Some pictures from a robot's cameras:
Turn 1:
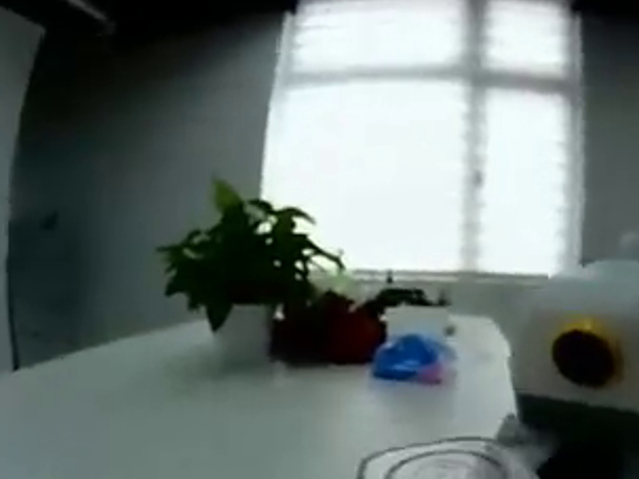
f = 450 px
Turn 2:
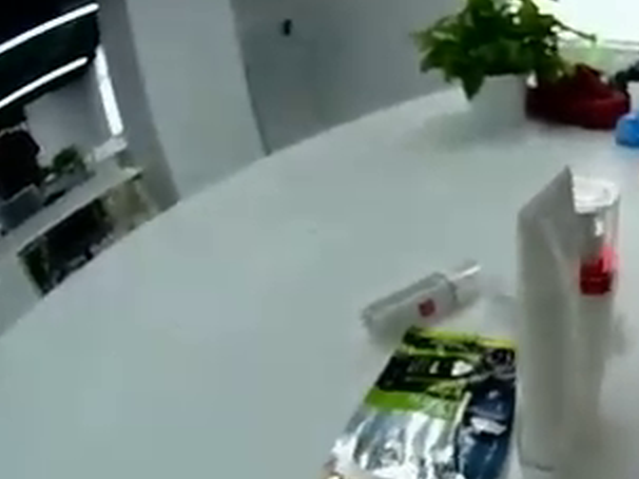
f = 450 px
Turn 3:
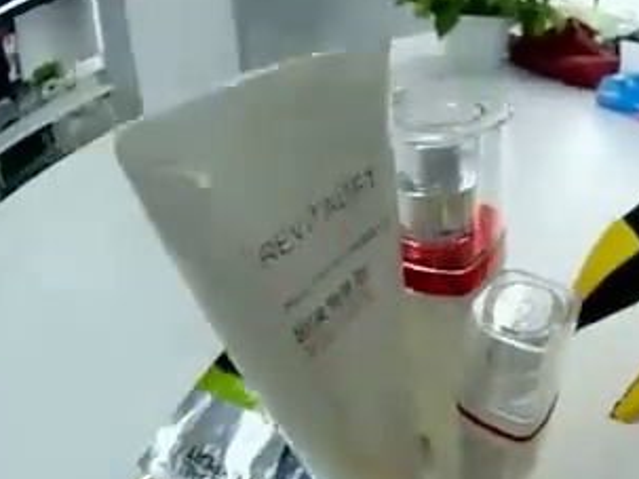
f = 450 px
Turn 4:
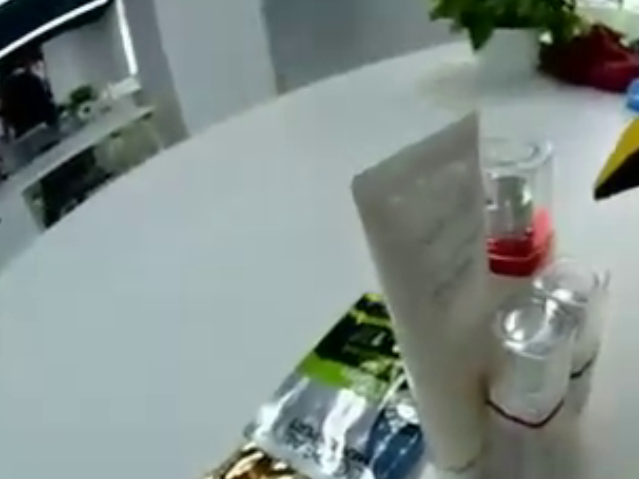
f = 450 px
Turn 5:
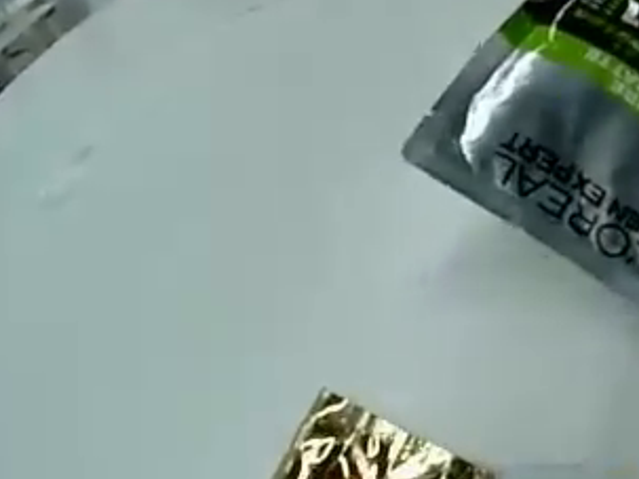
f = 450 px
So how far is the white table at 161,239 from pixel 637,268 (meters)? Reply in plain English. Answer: Around 0.205 m, point to point.
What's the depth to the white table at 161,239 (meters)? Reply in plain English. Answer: It's 0.215 m away.
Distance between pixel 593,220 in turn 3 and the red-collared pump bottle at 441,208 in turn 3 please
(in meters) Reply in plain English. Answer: ~0.309 m
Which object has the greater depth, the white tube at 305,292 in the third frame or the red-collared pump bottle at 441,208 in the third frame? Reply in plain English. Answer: The red-collared pump bottle is more distant.
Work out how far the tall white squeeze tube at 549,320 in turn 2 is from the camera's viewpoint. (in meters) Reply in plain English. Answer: About 0.152 m from the camera.
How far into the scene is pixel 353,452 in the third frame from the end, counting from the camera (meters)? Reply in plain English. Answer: The camera is 0.109 m from pixel 353,452 in the third frame from the end.
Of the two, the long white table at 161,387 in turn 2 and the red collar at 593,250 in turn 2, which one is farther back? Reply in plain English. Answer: The farther one is the long white table.
